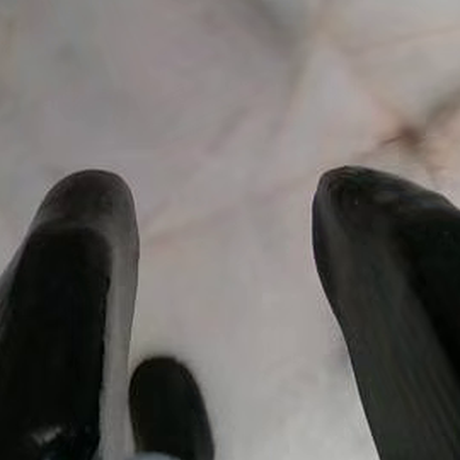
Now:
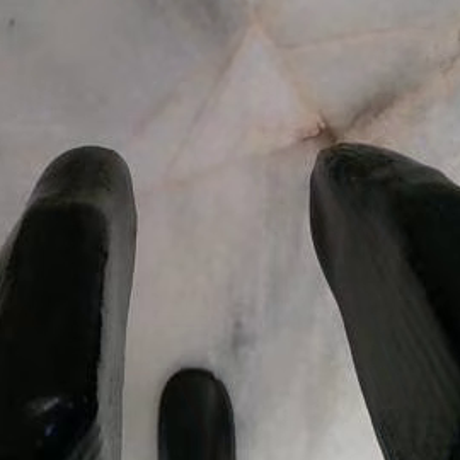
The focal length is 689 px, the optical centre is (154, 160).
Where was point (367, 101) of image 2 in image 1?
[443, 99]
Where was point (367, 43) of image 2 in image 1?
[435, 42]
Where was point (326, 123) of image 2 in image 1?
[404, 124]
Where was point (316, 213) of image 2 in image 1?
on the gripper
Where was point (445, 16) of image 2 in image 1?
out of view
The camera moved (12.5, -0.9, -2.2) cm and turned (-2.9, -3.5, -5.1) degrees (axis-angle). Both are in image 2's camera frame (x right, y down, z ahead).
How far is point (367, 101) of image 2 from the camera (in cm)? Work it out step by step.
In image 1: (443, 99)
Lens distortion: small
Corrected for the turn = (443, 99) rotated by (2.9, 3.5, 5.1) degrees = (501, 90)
Disparity in x = 501 - 367 = 134 px
Pixels from centre = 501 - 154 = 347 px
Depth = (focal length · move right - pixels from centre · move ahead) / disparity = (689 · 12.5 - 347 · (-2.2)) / 134 = (8612.5 - (-763.4)) / 134 = 9375.9 / 134 = 70.0 cm
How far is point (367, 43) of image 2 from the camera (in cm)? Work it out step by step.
In image 1: (435, 42)
Lens distortion: small
Corrected for the turn = (435, 42) rotated by (2.9, 3.5, 5.1) degrees = (500, 30)
Disparity in x = 500 - 367 = 133 px
Pixels from centre = 500 - 154 = 346 px
Depth = (focal length · move right - pixels from centre · move ahead) / disparity = (689 · 12.5 - 346 · (-2.2)) / 133 = (8612.5 - (-761.2)) / 133 = 9373.7 / 133 = 70.5 cm
